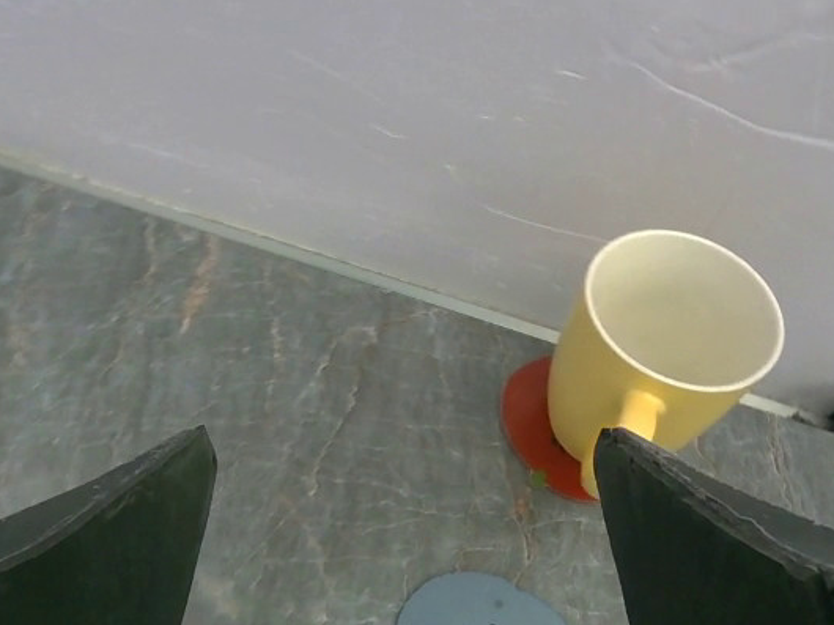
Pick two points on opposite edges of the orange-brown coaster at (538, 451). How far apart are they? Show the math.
Actual span ≈ 7.0 cm
Edge pixels: (519, 369), (559, 494)
Span in the image = √((559 - 519)² + (494 - 369)²) = 131 px
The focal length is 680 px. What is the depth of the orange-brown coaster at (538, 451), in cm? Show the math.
Depth = focal length × actual span / span in the image = 680 × 7.0 / 131 = 36.3 cm
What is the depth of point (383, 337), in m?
0.375
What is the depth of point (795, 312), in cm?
36.6
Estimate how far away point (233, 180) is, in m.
0.426
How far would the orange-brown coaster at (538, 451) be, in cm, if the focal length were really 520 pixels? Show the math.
Depth = focal length × actual span / span in the image = 520 × 7.0 / 131 = 27.8 cm
